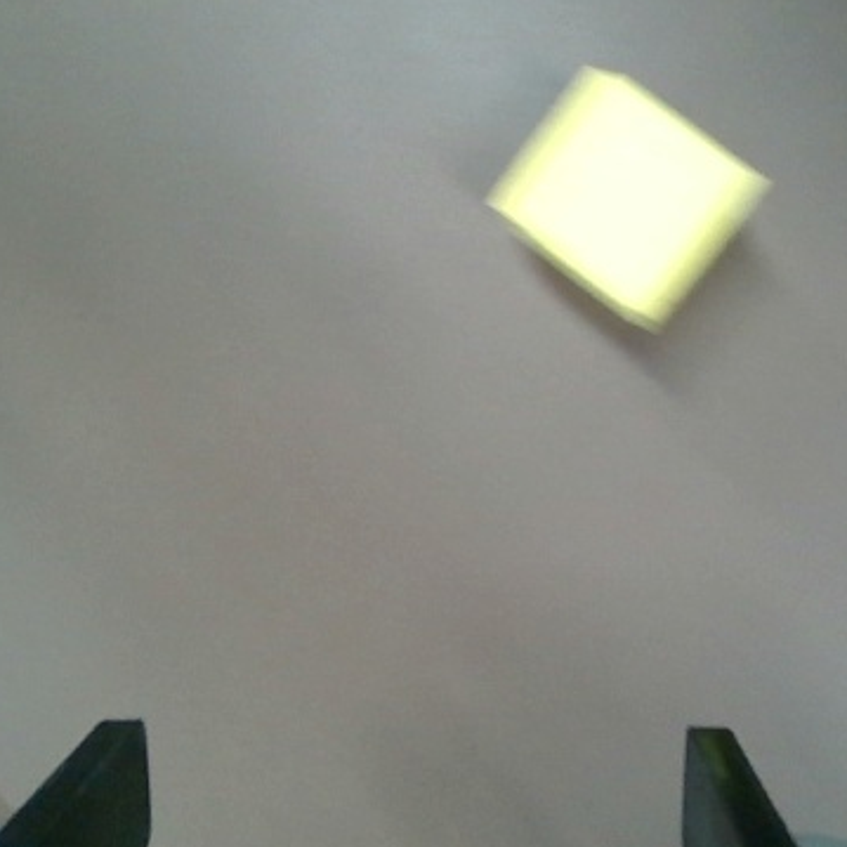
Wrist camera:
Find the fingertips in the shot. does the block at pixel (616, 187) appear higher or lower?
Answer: Higher.
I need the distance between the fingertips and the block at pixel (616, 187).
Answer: 8.0 in.
